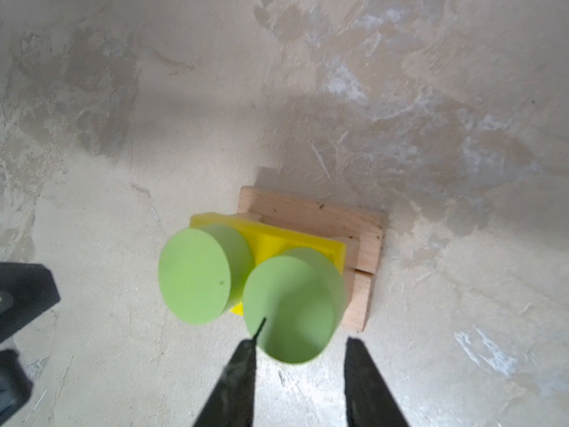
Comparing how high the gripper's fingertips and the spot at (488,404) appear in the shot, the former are higher.
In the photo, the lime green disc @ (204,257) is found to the left of the gripper.
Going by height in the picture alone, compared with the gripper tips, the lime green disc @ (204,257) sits higher.
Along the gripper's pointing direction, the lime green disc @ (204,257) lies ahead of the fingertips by 26 mm.
